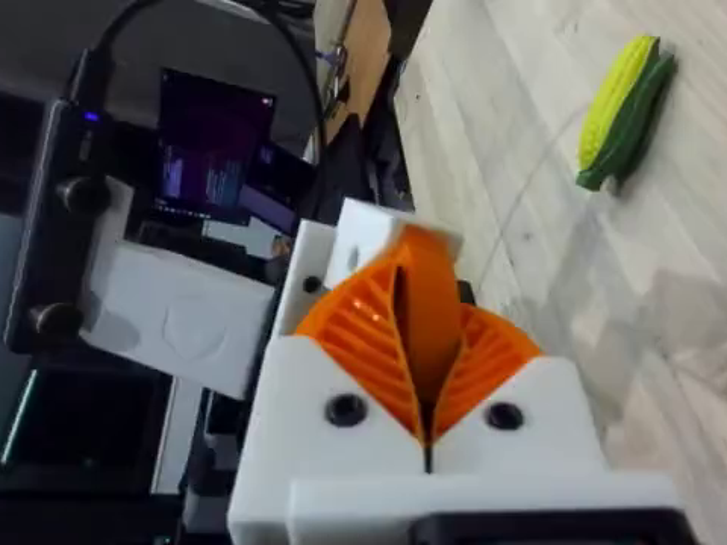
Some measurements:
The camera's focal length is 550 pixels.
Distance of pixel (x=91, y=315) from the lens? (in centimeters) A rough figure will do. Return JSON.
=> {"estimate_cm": 28}
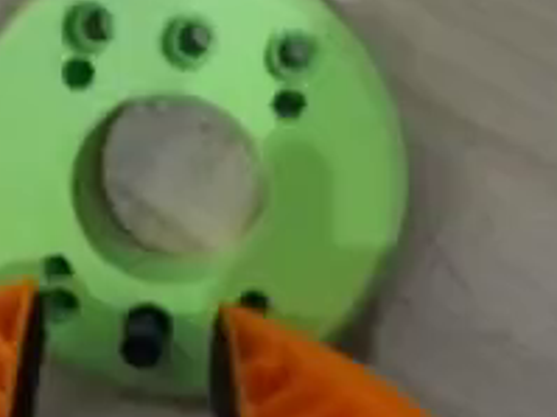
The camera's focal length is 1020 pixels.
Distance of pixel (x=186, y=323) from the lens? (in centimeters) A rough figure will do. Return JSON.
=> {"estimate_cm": 21}
